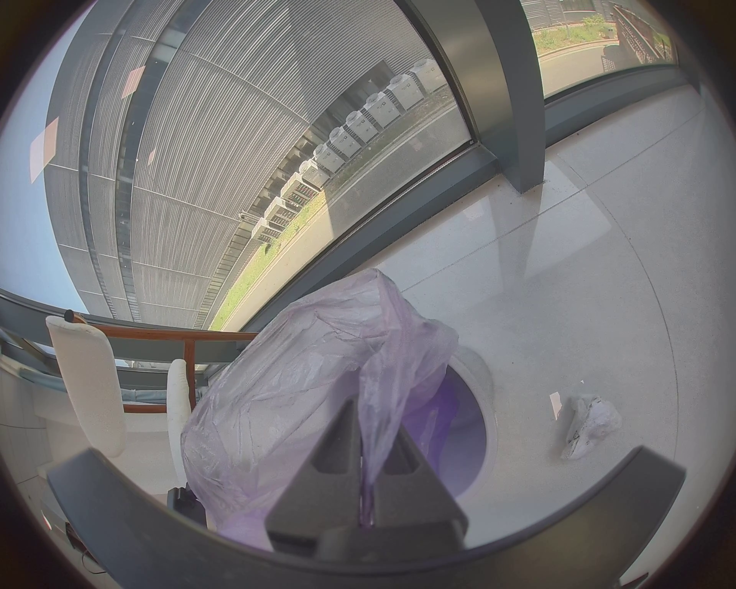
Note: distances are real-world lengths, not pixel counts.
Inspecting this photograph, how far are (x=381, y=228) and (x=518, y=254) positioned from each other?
31.6 cm

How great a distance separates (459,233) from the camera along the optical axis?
412 millimetres

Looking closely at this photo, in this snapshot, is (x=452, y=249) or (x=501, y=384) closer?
(x=501, y=384)

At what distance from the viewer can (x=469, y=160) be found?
1.178ft

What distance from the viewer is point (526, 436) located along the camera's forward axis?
0.261m

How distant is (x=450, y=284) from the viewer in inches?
16.22

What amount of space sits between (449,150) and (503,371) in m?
0.489

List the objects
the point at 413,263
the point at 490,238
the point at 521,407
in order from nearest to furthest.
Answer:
the point at 521,407
the point at 490,238
the point at 413,263

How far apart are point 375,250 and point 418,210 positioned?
6.23 inches

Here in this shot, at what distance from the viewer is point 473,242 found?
39.0cm

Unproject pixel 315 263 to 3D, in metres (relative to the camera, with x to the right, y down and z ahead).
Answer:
(-0.169, -0.104, 0.634)

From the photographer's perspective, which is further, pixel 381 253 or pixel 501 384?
pixel 381 253

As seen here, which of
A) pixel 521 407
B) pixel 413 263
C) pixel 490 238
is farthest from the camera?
pixel 413 263

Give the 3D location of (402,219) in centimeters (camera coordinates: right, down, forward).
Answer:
(8.4, -17.9, 45.4)

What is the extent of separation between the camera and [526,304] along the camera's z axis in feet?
1.018

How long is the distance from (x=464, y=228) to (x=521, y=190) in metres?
0.152

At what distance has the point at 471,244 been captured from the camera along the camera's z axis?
15.46 inches

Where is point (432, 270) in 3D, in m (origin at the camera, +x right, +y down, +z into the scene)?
(0.150, -0.057, 0.443)

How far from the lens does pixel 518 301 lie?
320 millimetres

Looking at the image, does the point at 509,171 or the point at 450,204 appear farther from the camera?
the point at 450,204

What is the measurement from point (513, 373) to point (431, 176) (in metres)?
0.457

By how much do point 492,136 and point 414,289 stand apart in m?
0.372

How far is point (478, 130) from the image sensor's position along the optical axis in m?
0.314
